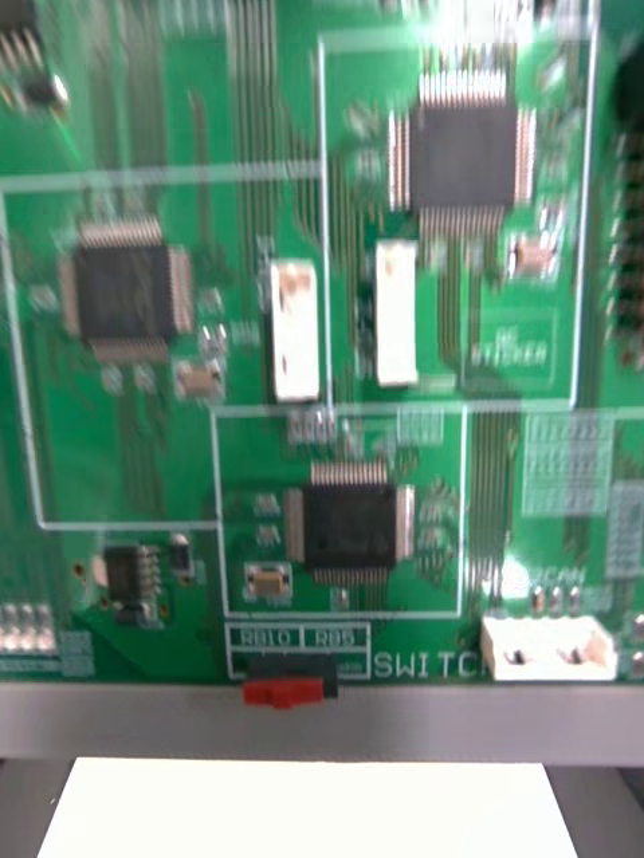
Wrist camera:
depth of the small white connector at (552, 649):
5.5 centimeters
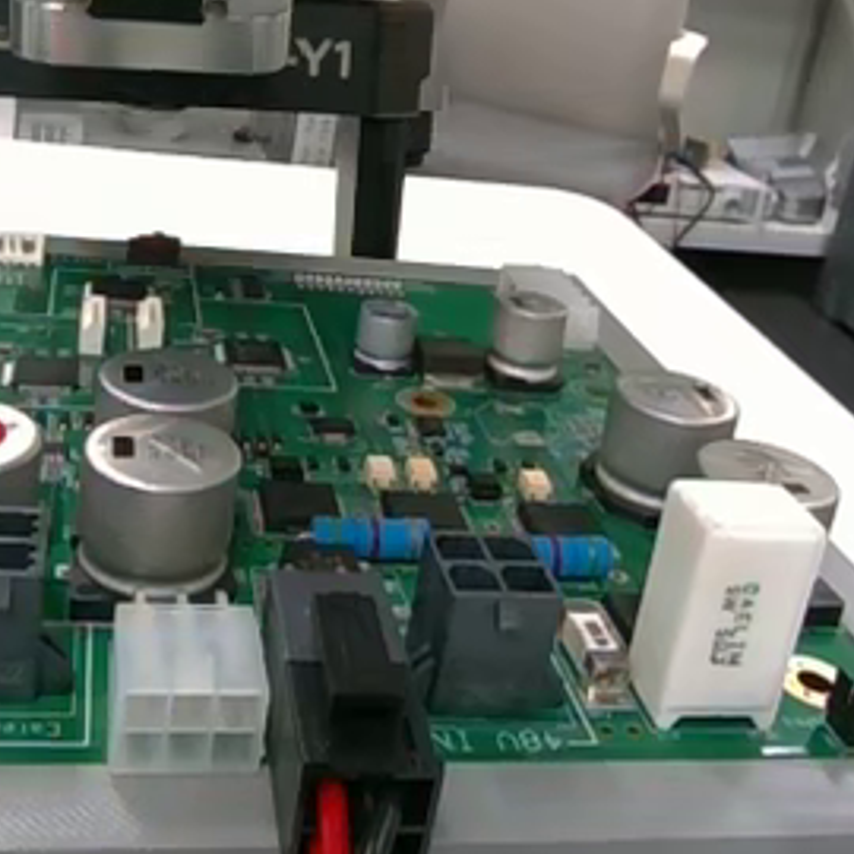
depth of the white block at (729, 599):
12.6 centimeters
